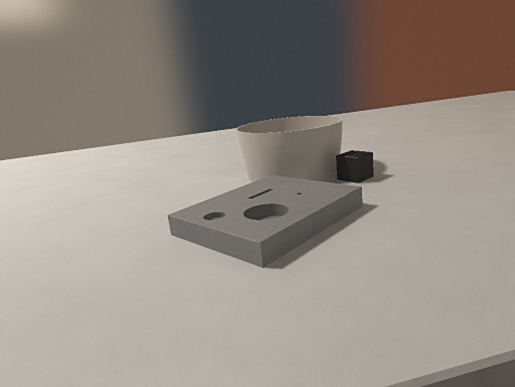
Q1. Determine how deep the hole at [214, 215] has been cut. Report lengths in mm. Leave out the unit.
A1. 4

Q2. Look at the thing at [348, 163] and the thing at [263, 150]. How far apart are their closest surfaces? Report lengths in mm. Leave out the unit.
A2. 7

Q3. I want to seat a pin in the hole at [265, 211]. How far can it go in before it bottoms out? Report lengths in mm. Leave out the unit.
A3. 9

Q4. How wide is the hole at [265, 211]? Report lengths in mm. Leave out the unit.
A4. 30

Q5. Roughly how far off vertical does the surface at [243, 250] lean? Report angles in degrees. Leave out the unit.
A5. 0

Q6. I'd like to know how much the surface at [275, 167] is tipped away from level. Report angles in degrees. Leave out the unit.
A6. 81

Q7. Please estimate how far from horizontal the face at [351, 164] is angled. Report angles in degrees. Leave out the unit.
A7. 90

